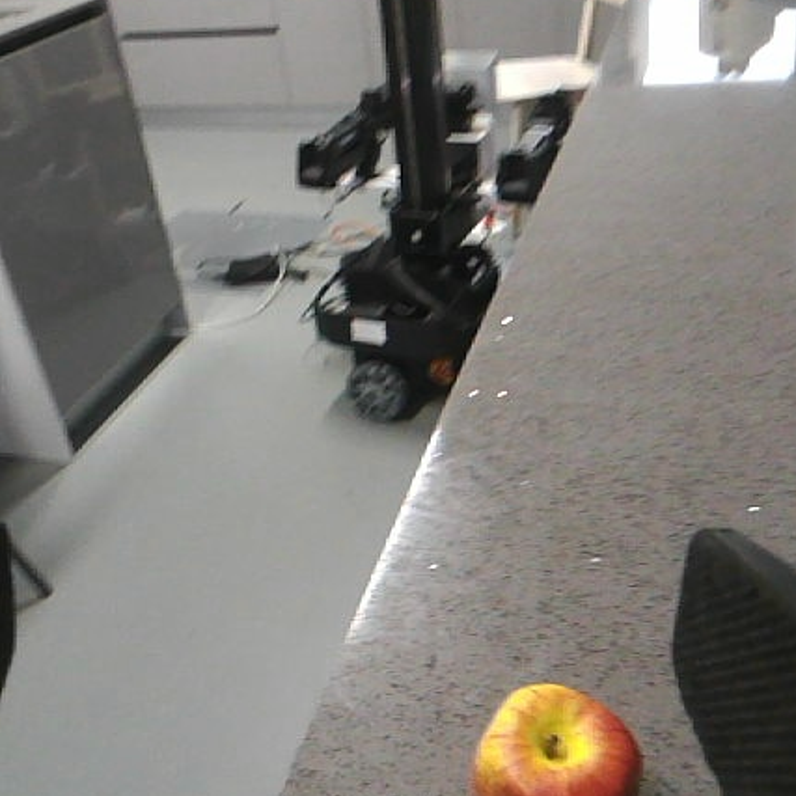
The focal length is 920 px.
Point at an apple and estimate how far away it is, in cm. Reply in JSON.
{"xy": [556, 770], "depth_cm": 37.0}
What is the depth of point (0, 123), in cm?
189.6
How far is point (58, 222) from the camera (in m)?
2.095
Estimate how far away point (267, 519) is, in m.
1.919
